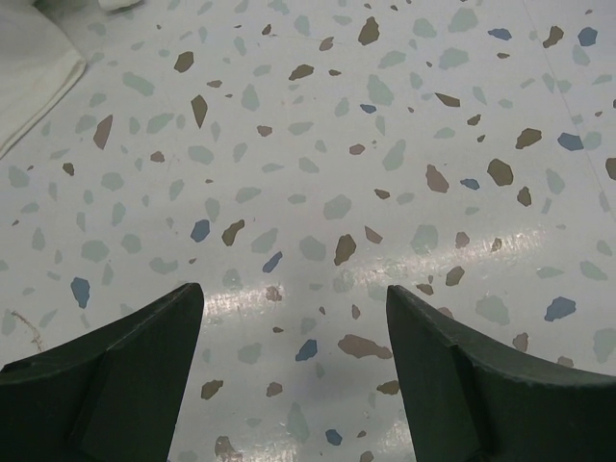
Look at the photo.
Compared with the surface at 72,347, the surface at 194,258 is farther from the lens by 6.2 inches.
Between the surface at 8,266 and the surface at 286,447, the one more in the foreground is the surface at 286,447.
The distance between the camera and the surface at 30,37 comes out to 11.3 inches.
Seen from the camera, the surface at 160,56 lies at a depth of 11.3 inches.
